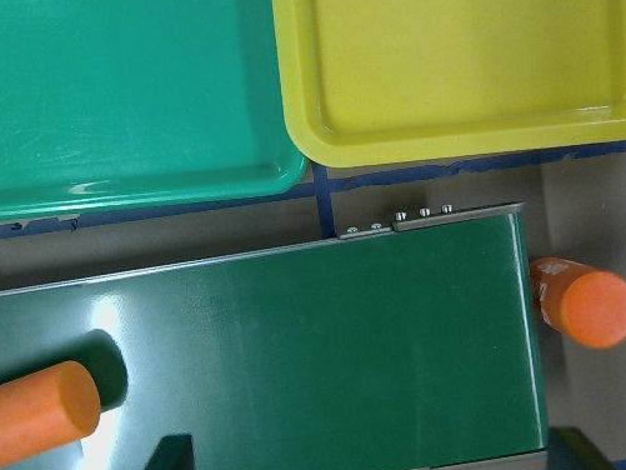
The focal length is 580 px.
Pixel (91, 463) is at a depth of fourteen inches.
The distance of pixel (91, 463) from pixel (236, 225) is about seven inches.
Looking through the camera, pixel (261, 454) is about fourteen inches away.
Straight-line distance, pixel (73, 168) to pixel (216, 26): six inches.
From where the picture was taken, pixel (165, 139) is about sixteen inches away.
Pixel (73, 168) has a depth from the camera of sixteen inches.
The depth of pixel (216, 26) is sixteen inches.
